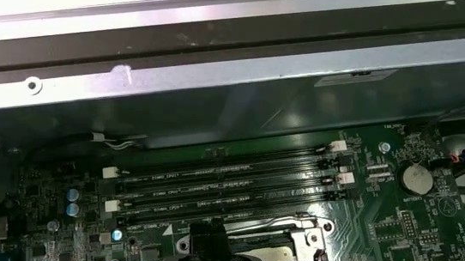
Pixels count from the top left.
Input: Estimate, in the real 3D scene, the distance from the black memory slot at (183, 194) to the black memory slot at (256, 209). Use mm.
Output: 49 millimeters
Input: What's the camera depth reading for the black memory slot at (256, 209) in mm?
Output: 222 millimeters
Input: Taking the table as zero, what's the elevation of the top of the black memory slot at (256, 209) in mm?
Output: 20 millimeters
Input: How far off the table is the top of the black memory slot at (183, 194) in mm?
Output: 21 millimeters
